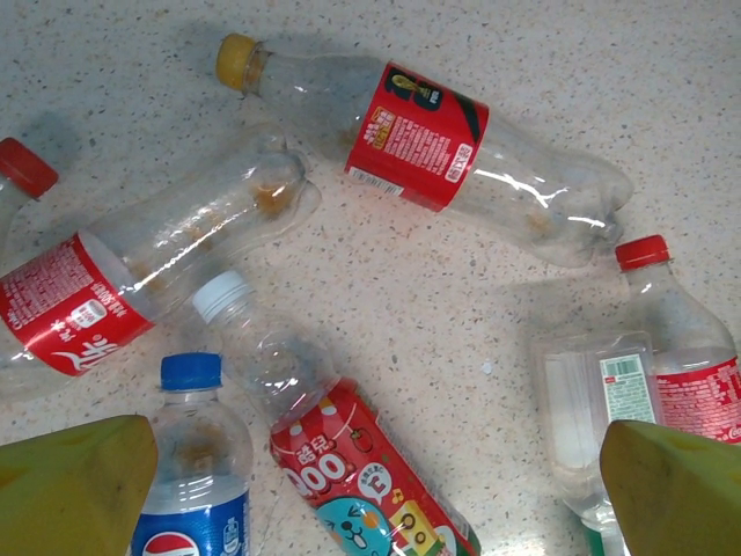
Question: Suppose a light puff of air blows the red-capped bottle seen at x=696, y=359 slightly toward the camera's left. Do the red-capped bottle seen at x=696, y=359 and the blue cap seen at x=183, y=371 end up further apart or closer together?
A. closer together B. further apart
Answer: A.

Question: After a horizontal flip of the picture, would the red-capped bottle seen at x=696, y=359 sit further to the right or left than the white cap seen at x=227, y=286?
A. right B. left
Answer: B.

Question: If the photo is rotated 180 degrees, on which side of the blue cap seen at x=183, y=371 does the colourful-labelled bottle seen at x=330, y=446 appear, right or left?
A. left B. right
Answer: A.

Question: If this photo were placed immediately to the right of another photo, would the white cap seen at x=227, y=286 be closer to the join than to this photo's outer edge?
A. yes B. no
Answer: A.

